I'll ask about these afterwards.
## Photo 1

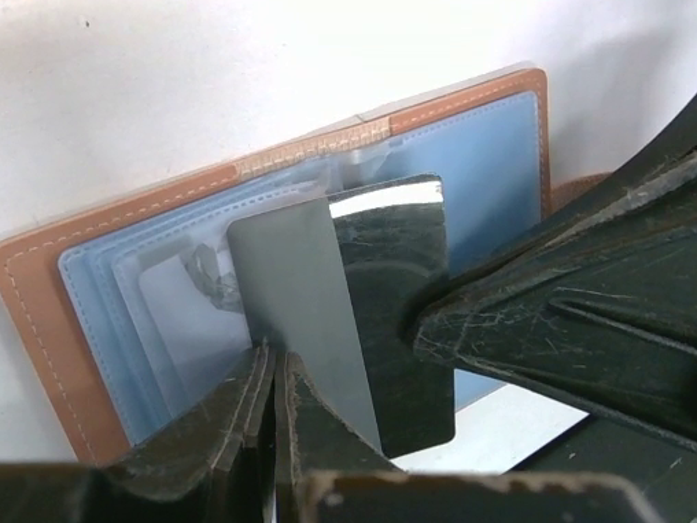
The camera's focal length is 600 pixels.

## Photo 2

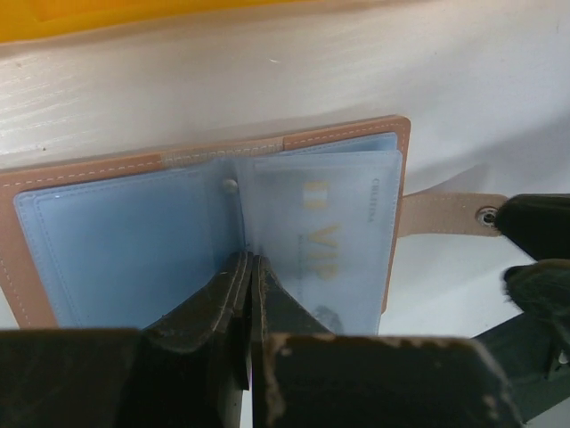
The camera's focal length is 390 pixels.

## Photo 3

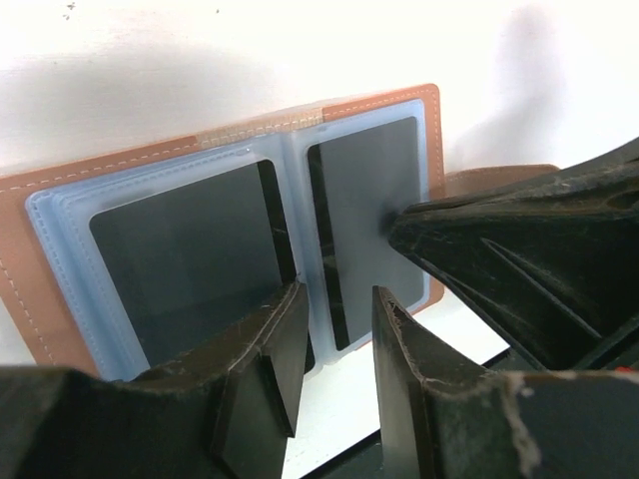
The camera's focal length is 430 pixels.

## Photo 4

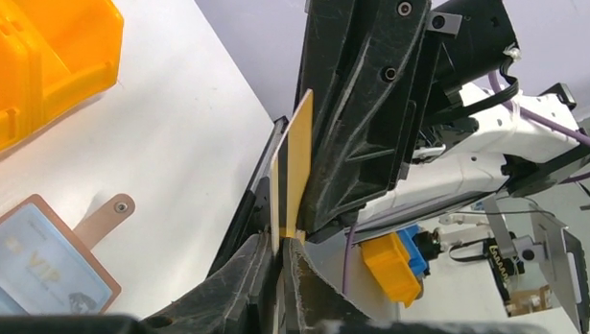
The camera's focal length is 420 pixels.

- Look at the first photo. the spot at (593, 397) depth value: 6.1 inches.
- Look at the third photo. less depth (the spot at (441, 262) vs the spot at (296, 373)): The spot at (296, 373).
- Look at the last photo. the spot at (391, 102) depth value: 8.2 inches.
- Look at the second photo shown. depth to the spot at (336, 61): 5.7 inches.
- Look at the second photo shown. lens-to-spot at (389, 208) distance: 6.0 inches.
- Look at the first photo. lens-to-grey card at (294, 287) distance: 5.8 inches.
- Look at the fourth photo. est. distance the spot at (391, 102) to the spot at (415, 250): 32.5 inches.
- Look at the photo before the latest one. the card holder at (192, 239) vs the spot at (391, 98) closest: The card holder at (192, 239).
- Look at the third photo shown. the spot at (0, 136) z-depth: 4.2 inches.
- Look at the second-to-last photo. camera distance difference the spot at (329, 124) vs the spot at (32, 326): 1.3 inches.
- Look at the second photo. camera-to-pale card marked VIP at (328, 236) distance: 5.9 inches.
